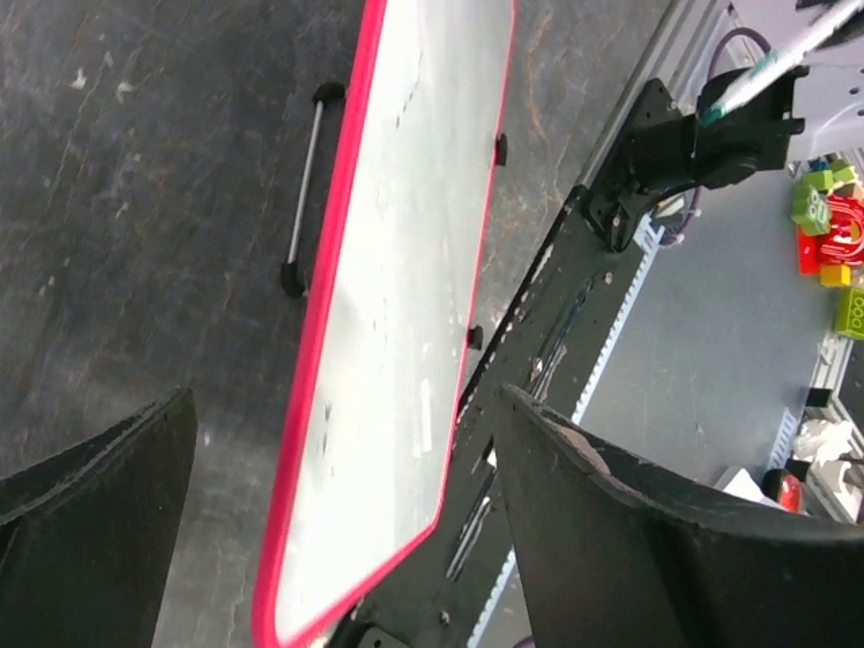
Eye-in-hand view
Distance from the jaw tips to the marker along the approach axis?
123 mm.

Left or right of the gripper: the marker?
Right.

